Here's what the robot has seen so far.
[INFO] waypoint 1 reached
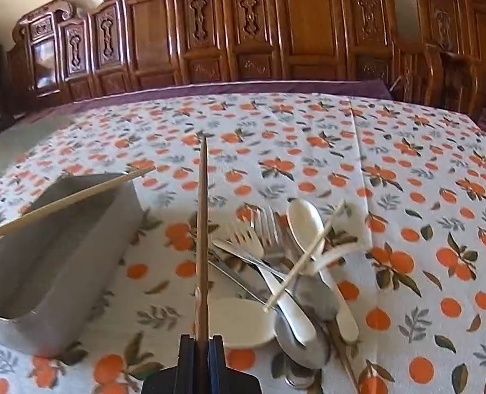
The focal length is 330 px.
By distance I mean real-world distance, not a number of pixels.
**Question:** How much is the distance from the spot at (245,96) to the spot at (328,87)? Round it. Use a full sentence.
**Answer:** The actual distance between the spot at (245,96) and the spot at (328,87) is close to 56 cm.

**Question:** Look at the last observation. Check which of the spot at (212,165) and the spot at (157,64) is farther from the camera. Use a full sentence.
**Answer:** Depth comparison of the spot at (212,165) and the spot at (157,64): the farther is the spot at (157,64).

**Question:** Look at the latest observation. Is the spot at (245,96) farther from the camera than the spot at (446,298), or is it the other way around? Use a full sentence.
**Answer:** Between the spot at (245,96) and the spot at (446,298), the greater distance from the camera belongs to the spot at (245,96).

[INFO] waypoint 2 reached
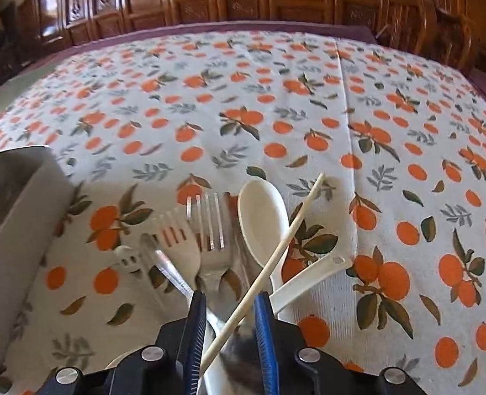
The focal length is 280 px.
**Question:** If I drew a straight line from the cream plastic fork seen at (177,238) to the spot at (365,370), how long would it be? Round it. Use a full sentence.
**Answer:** In the real scene, the cream plastic fork seen at (177,238) and the spot at (365,370) are separated by 15 cm, point to point.

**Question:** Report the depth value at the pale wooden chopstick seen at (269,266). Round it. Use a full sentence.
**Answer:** The distance from the camera to the pale wooden chopstick seen at (269,266) is 16 cm.

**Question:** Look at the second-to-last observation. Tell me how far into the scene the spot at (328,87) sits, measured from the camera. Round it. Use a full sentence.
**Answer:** The depth of the spot at (328,87) is 116 cm.

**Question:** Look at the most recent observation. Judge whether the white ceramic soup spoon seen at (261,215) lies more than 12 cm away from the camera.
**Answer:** Yes.

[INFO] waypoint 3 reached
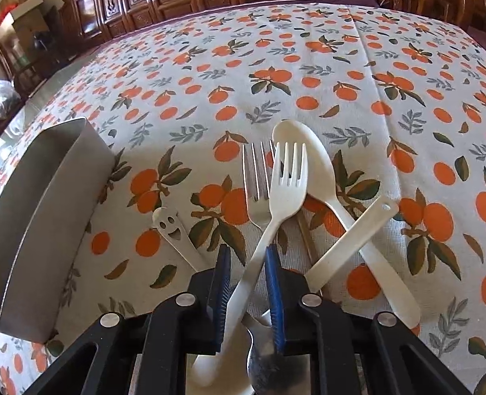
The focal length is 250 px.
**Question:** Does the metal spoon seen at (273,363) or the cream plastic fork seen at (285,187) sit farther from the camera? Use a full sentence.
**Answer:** Out of the metal spoon seen at (273,363) and the cream plastic fork seen at (285,187), the one further from the camera is the cream plastic fork.

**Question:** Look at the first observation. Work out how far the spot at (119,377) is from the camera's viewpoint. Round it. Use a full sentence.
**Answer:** The spot at (119,377) lies at roughly 20 cm from the camera.

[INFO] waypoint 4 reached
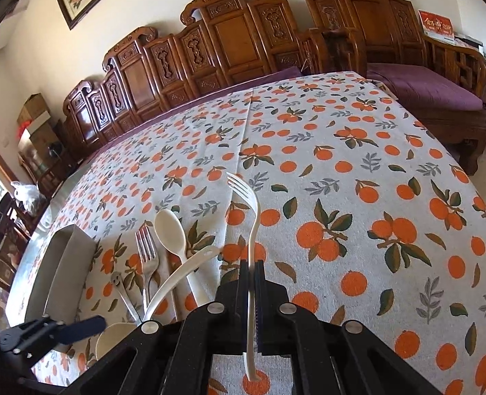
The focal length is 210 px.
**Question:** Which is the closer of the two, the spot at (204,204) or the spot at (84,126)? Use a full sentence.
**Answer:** Between the spot at (204,204) and the spot at (84,126), the lens is nearest to the spot at (204,204).

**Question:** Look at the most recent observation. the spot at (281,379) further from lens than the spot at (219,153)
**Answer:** No.

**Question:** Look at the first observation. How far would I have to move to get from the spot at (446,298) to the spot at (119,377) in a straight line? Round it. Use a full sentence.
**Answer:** The 3D distance between the spot at (446,298) and the spot at (119,377) comes to 28 cm.

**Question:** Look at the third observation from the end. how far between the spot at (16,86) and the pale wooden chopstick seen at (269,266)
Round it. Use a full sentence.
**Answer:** The distance separating the spot at (16,86) and the pale wooden chopstick seen at (269,266) is roughly 88 cm.

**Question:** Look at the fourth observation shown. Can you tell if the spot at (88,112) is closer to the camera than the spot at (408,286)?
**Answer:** No.

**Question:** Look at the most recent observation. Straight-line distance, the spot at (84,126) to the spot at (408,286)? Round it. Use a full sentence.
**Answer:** The estimated distance from the spot at (408,286) to the spot at (84,126) is 216 cm.

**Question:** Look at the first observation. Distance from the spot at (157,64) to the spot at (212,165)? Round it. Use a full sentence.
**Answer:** The actual distance between the spot at (212,165) and the spot at (157,64) is close to 118 cm.

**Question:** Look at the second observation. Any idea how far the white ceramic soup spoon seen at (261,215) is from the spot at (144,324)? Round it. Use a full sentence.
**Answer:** The white ceramic soup spoon seen at (261,215) and the spot at (144,324) sit about 10 cm from each other.

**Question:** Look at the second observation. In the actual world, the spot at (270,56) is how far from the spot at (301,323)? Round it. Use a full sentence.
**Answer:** The real-world distance between the spot at (270,56) and the spot at (301,323) is approximately 41 cm.

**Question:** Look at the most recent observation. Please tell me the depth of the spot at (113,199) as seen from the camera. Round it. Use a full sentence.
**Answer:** Measured from the camera, the spot at (113,199) is 38 cm away.

